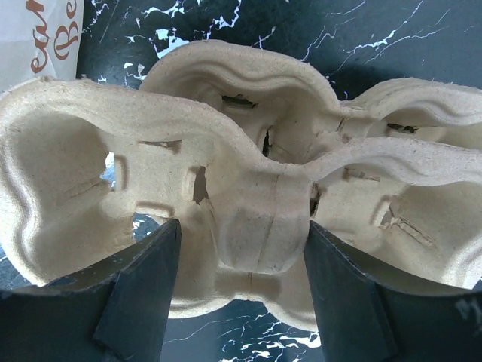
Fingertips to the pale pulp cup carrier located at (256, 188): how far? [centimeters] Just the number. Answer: 4
